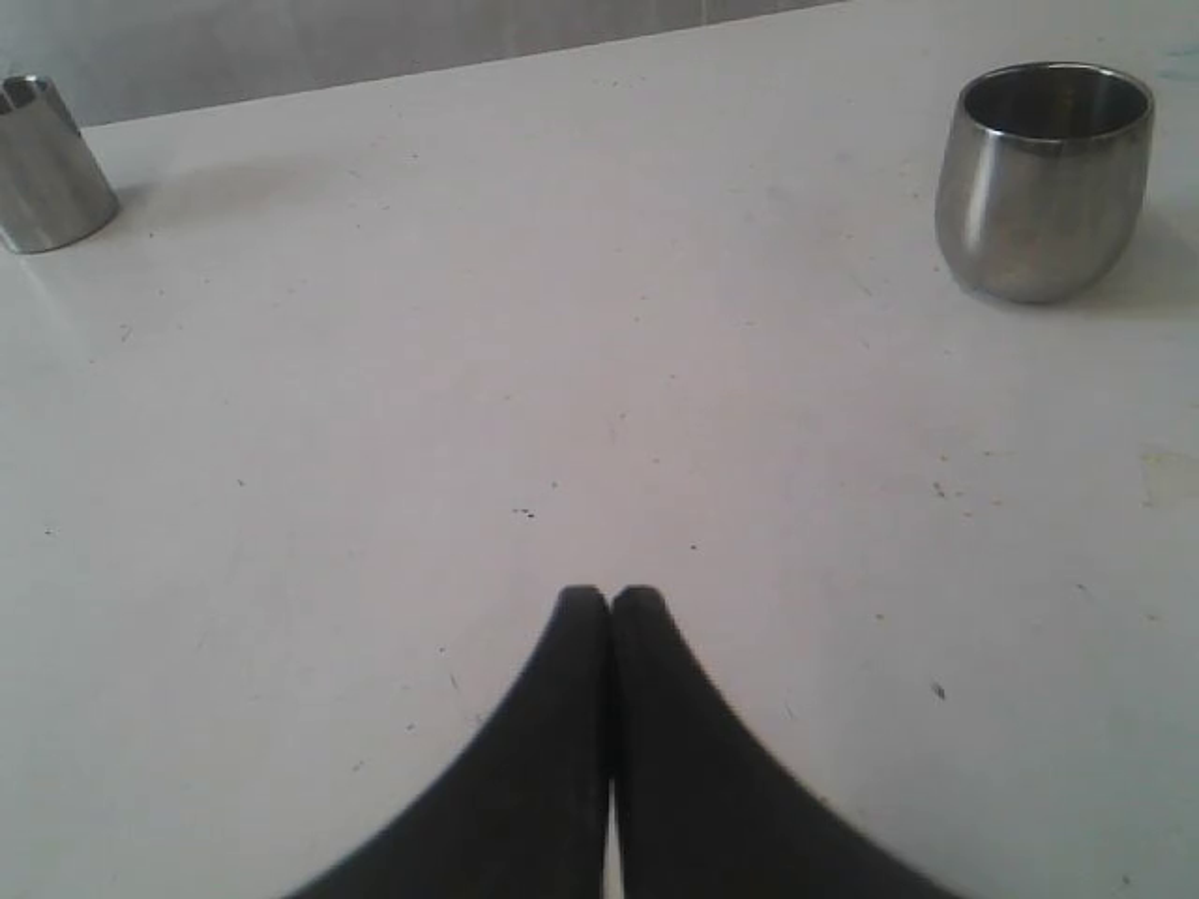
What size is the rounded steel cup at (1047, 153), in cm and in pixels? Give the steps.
Real span ≈ 9.7 cm
Opposite edges: (1021, 303), (1064, 63)
Apparent span = √((1064 - 1021)² + (303 - 63)²) = 244 px
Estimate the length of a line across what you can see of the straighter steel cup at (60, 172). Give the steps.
Real span ≈ 8.4 cm
Opposite edges: (60, 98), (60, 248)
Apparent span = 248 - 98 = 150 px
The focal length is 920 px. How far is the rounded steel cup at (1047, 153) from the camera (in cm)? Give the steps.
Distance = focal length × real span / apparent span = 920 × 9.7 / 244 = 36.6 cm
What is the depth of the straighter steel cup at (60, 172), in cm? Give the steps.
Distance = focal length × real span / apparent span = 920 × 8.4 / 150 = 51.5 cm
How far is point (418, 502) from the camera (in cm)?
33.2
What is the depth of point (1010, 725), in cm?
23.7
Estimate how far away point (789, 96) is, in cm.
56.4
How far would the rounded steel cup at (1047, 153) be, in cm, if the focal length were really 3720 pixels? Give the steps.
Distance = focal length × real span / apparent span = 3720 × 9.7 / 244 = 147.9 cm
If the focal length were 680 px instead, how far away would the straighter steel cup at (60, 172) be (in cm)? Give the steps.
Distance = focal length × real span / apparent span = 680 × 8.4 / 150 = 38.1 cm
